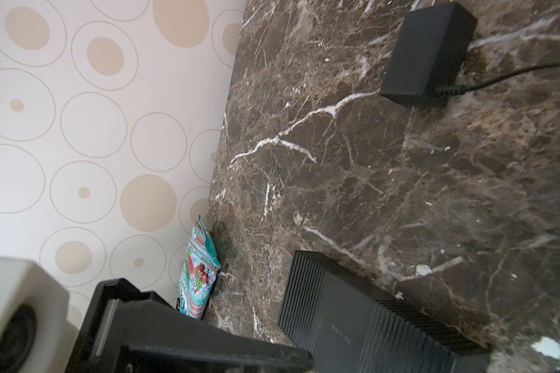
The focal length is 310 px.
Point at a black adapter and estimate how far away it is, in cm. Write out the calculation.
Position in the image: (437, 29)
Edges: (396, 42), (461, 64)
Apparent size = sqrt((461 - 396)^2 + (64 - 42)^2) = 69 px
Actual size: about 3.9 cm
Depth = focal length * actual size / apparent size = 310 * 3.9 / 69 = 17.5 cm
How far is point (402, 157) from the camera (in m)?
0.211
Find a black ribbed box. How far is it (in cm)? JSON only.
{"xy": [388, 356], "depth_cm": 16.9}
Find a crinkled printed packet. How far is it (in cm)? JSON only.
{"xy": [200, 263], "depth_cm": 47.1}
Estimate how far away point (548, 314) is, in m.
0.134
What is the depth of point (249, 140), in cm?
44.3
